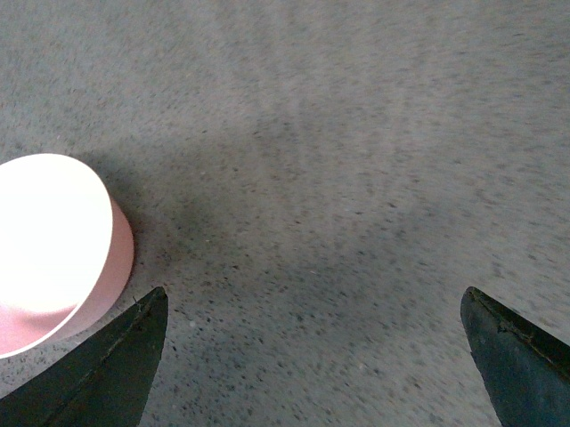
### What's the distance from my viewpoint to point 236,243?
That's 22.4cm.

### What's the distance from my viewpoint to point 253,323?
That's 20.5cm.

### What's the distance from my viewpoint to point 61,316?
That's 21.8cm.

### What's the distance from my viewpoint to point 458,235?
That's 20.9cm.

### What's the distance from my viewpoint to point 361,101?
That's 25.4cm.

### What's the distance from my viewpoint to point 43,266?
That's 23.3cm.

